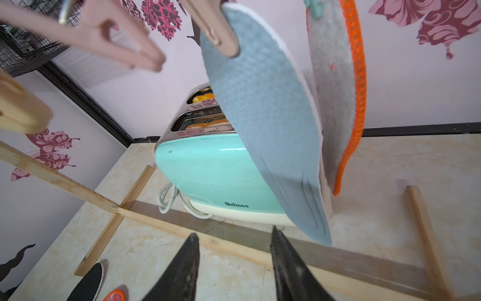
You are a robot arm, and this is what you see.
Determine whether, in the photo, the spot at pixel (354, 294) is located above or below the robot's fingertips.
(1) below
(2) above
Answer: (1) below
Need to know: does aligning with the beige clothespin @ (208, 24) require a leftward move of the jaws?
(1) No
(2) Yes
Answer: (2) Yes
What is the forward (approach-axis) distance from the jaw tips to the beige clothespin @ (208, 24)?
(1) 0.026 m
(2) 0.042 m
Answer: (1) 0.026 m
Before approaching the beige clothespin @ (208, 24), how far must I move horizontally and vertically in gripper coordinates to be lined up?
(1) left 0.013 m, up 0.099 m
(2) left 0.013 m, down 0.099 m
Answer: (1) left 0.013 m, up 0.099 m
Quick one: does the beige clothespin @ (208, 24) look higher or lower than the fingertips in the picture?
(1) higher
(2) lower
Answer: (1) higher
